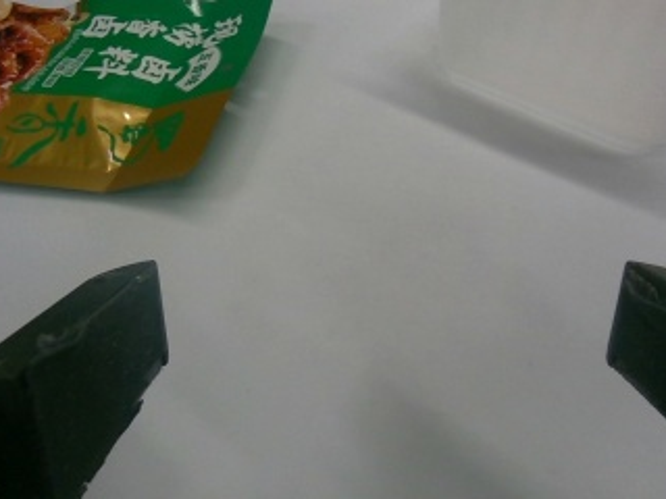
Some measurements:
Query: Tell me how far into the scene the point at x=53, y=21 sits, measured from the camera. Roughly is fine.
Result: 0.29 metres
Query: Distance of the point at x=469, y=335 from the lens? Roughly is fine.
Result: 0.16 metres
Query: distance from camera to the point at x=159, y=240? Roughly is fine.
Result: 0.20 metres
